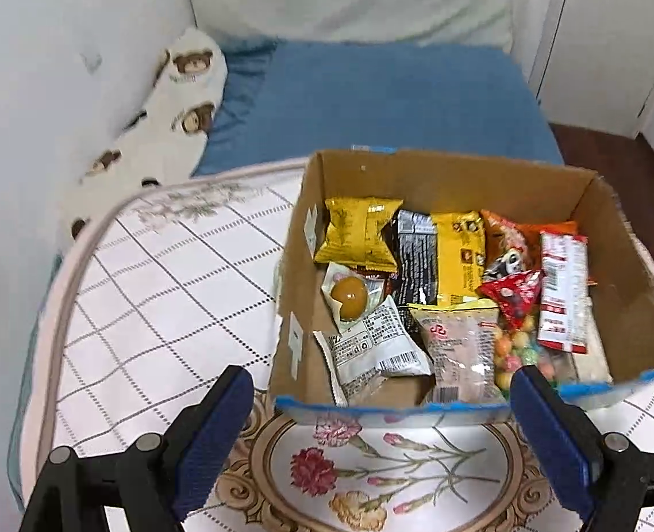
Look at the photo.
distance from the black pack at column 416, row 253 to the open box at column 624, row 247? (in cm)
22.4 centimetres
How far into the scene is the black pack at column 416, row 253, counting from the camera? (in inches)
13.4 inches
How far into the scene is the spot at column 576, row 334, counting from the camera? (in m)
0.274 metres
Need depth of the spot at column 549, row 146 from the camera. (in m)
0.897 metres
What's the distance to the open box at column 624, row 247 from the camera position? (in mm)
265 millimetres
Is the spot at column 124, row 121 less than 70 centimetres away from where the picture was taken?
No
